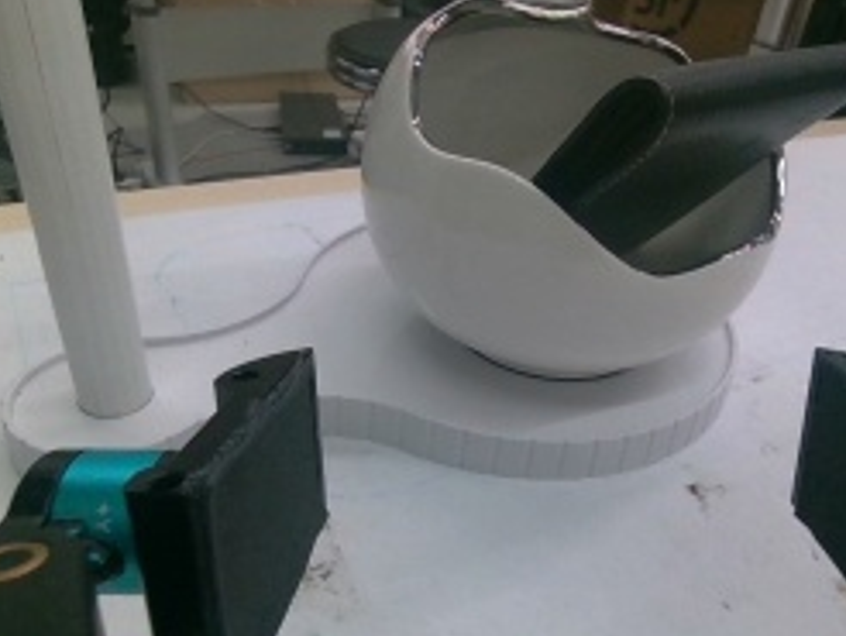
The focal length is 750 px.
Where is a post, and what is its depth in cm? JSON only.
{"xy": [67, 187], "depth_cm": 17.6}
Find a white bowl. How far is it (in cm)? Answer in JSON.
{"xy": [531, 266], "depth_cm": 19.8}
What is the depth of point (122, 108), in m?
2.114
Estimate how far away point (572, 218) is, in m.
0.189
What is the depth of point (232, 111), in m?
2.274
